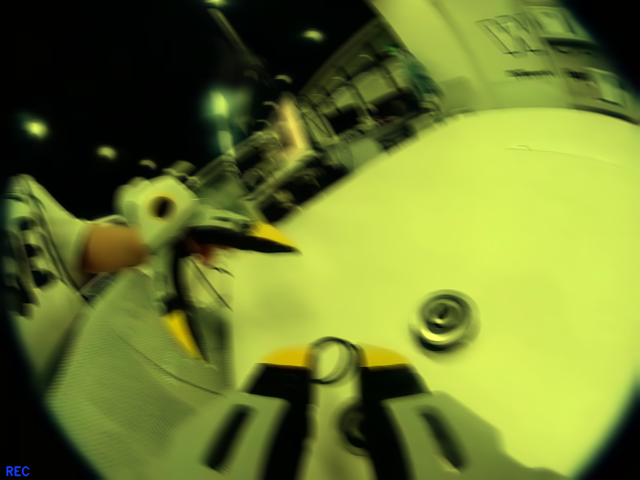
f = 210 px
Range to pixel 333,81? around 128.8 in
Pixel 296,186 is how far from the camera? around 131.6 in
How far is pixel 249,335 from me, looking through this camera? around 9.5 in
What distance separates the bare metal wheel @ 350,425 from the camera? around 3.5 in
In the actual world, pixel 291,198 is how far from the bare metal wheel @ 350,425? around 139.1 in
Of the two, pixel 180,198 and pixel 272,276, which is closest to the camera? pixel 180,198
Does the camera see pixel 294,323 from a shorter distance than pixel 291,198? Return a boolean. true
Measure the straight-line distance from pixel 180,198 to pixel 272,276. around 8.1 in
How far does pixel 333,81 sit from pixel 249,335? around 178.9 in
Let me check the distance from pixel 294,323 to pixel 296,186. around 131.3 in
